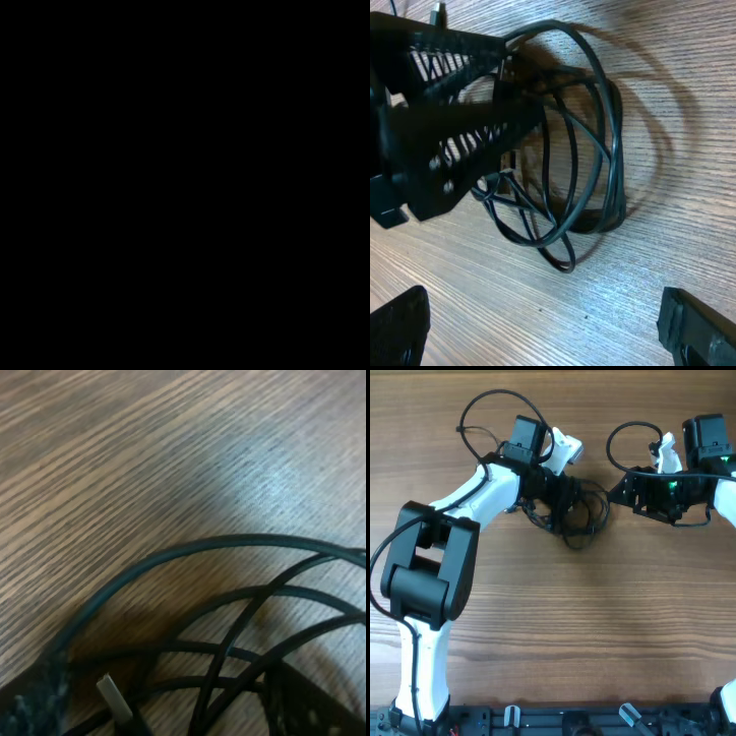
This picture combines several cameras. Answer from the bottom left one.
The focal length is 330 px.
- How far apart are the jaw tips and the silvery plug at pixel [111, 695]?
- 2.0 cm
